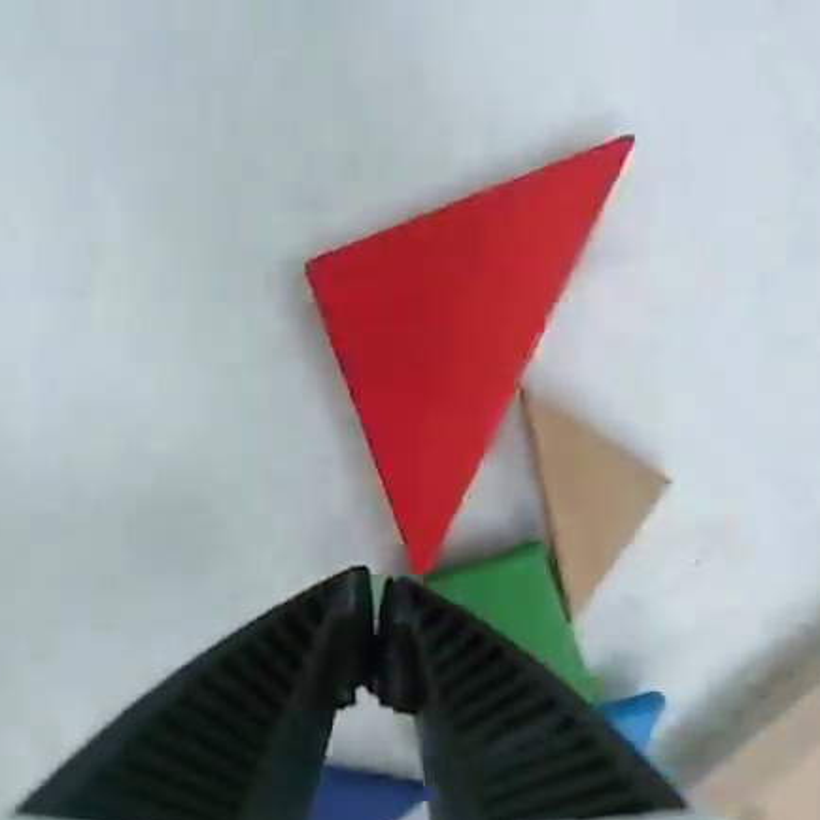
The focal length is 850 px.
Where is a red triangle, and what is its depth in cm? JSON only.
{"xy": [450, 331], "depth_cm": 16.8}
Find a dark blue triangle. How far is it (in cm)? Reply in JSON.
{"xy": [346, 811], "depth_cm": 18.2}
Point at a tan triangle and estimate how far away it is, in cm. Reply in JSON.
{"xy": [592, 495], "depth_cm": 17.2}
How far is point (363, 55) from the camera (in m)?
0.17
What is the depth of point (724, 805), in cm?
17.7
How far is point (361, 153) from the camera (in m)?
0.17
